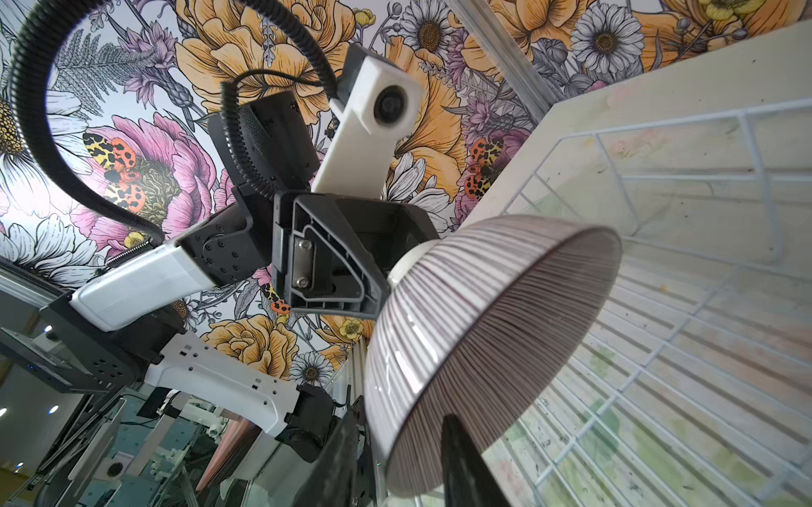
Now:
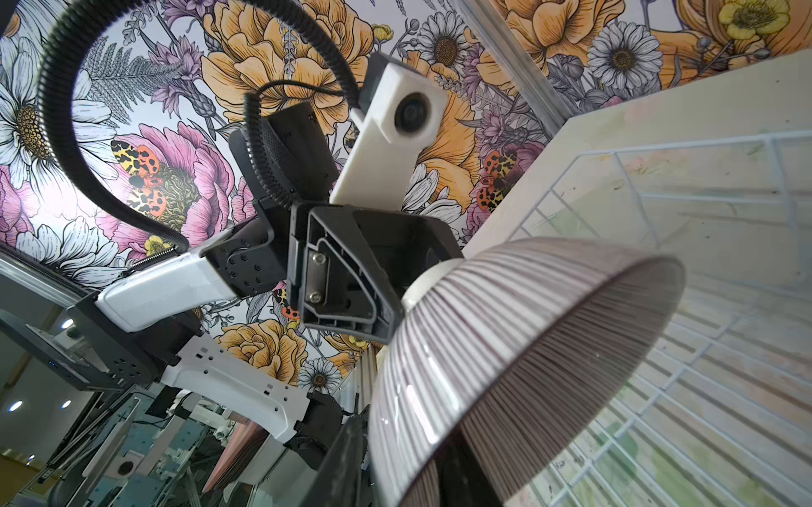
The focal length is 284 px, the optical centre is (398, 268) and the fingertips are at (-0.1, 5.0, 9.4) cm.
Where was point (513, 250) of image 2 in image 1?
[489, 227]
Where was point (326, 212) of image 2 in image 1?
[310, 200]
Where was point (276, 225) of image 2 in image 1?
[255, 211]
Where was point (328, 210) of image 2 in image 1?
[312, 198]
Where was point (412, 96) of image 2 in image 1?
[390, 89]
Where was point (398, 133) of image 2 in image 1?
[377, 124]
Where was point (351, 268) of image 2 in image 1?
[338, 252]
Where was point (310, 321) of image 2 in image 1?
[297, 305]
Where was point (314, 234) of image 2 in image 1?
[299, 222]
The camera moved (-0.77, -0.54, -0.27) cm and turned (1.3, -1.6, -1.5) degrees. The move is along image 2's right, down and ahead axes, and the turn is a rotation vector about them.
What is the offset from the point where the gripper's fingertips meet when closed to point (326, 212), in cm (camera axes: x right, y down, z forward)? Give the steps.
In image 1: (310, 200)
Lens distortion: small
Without the rotation = (310, 200) rotated by (-1.3, 1.6, 1.5) degrees = (321, 205)
Shift in y = 205 − 212 = -7 px, too small to triangulate
Estimated depth ≈ 14.9 cm
Right of the camera ≈ -3.7 cm
Down from the camera ≈ -2.7 cm
From the fingertips = (right, down, depth) − fingertips = (-3.7, -2.7, 14.9) − (-0.1, 5.0, 9.4) = (-3.6, -7.7, 5.5) cm
If I closed now, would that point be between the fingertips? no
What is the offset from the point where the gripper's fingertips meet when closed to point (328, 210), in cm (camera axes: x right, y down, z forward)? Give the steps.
In image 1: (312, 198)
Lens distortion: small
Without the rotation = (312, 198) rotated by (-1.3, 1.6, 1.5) degrees = (323, 203)
Shift in y = 203 − 210 = -7 px, too small to triangulate
Estimated depth ≈ 15.1 cm
Right of the camera ≈ -3.7 cm
Down from the camera ≈ -2.9 cm
From the fingertips = (right, down, depth) − fingertips = (-3.7, -2.9, 15.1) − (-0.1, 5.0, 9.4) = (-3.6, -7.9, 5.7) cm
If I closed now, would that point be between the fingertips? no
